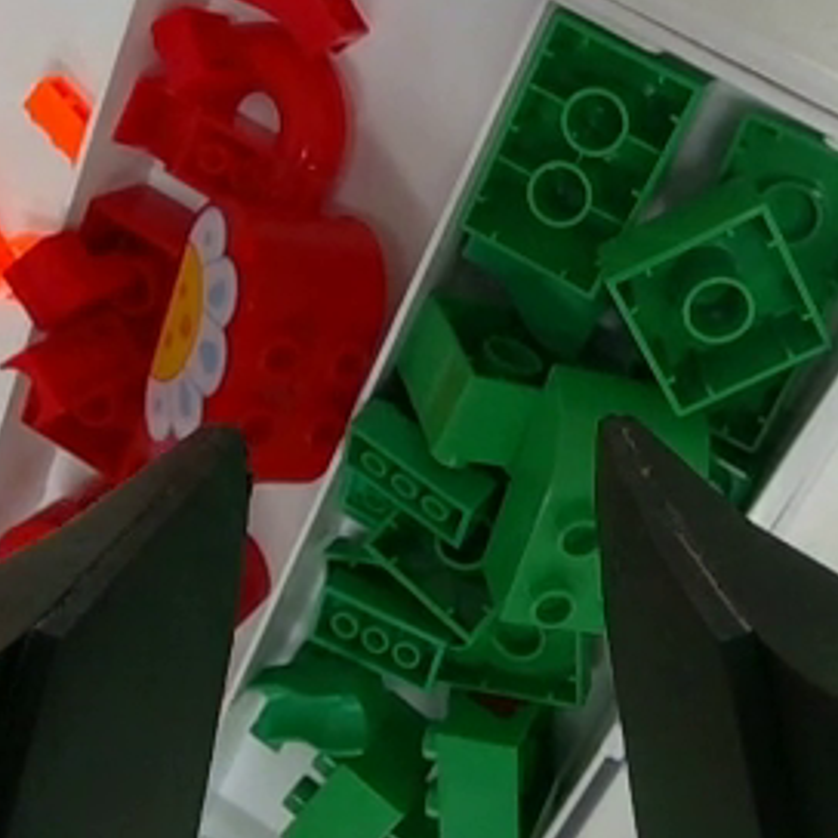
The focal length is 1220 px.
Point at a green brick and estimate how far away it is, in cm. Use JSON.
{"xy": [713, 297], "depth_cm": 22.7}
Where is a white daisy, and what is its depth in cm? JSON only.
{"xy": [192, 349], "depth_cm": 25.7}
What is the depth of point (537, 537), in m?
0.23
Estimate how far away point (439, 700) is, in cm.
29.2
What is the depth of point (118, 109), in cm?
26.6
